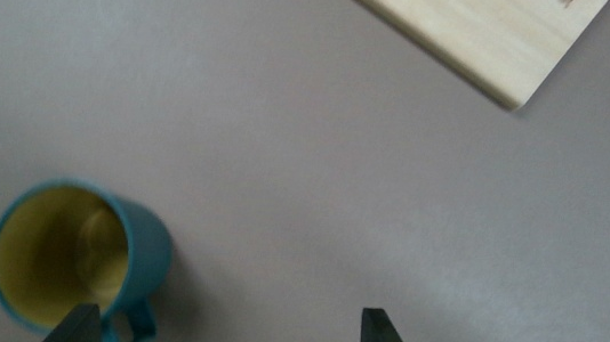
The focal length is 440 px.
**Question:** Sorting detections by x ascending, would the cup at pixel (x=71, y=244) come after or before an object sitting exactly at the image centre?
**Answer:** Before

**Question:** With the camera held level facing south, which way from centre lies the cup at pixel (x=71, y=244), west or east?
**Answer:** East

